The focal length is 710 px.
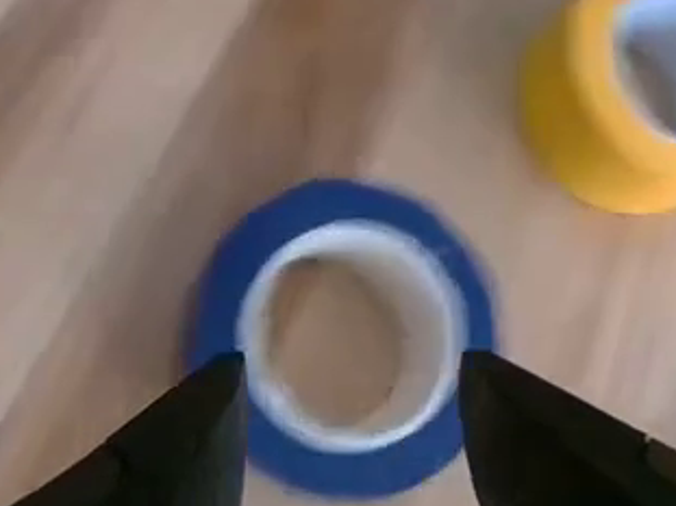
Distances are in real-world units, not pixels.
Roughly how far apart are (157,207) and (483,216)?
0.257 ft

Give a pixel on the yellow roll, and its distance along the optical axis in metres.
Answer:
(657, 79), 0.198 metres

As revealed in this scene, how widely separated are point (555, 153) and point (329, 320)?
72 millimetres

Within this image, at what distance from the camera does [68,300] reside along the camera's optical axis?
0.462ft

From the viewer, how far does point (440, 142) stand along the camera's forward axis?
0.18 metres

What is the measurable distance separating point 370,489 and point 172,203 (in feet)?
0.24

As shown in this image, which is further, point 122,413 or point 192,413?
point 122,413

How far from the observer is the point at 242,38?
16.5 centimetres

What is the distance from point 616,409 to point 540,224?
0.05 meters

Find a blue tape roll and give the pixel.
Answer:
[344,337]

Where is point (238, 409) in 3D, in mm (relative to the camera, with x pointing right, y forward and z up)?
(-13, 93, -21)

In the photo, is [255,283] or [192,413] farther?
[255,283]

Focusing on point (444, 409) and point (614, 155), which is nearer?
point (444, 409)

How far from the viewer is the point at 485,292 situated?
0.14 meters

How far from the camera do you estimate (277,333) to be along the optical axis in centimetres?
15.3

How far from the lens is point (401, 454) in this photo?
0.430ft

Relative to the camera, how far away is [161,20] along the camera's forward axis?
16.0 centimetres

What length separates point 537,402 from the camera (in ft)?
0.28

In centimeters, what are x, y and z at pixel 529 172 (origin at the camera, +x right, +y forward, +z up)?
(4.8, 18.2, 2.0)
